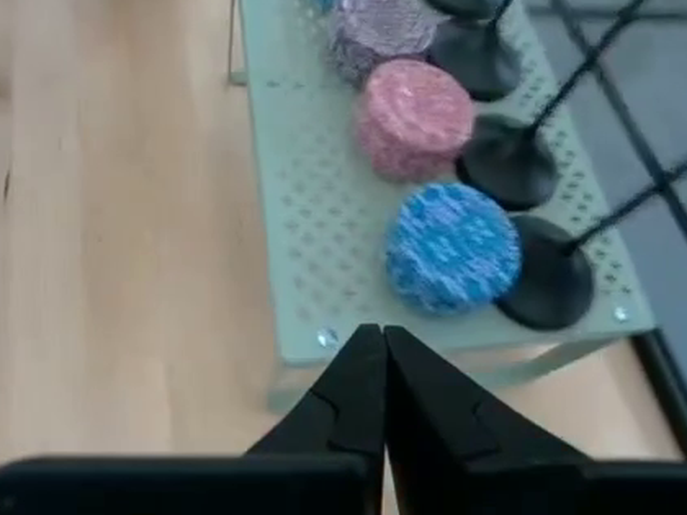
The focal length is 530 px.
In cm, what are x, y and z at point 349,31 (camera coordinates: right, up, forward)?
(0.3, 12.6, 29.7)

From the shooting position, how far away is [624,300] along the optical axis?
1.005 feet

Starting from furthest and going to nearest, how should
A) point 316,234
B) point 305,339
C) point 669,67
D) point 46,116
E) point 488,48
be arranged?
point 669,67
point 46,116
point 488,48
point 316,234
point 305,339

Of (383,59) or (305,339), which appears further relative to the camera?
(383,59)

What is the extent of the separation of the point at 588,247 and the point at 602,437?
0.19 meters

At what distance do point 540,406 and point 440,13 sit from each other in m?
0.30

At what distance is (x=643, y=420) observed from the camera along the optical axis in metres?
0.43

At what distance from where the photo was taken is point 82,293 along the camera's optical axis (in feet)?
1.20

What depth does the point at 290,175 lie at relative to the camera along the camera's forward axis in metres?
0.29

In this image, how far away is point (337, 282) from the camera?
0.27m

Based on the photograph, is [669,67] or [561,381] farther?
[669,67]

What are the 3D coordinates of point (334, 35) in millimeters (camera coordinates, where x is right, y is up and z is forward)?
(-5, 130, 310)

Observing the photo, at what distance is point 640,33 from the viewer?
2.19 metres

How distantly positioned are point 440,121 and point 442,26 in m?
0.12

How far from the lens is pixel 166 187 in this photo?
420mm

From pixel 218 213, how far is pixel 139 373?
137 mm

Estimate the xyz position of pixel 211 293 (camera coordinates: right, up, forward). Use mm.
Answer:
(-97, -26, 390)

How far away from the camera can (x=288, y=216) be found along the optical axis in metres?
0.28

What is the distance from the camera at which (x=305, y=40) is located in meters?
0.34

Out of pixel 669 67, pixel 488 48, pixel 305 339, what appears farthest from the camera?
pixel 669 67

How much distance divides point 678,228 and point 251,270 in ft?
5.69

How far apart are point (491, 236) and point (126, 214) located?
0.28 meters

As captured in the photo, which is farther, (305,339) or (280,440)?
(305,339)
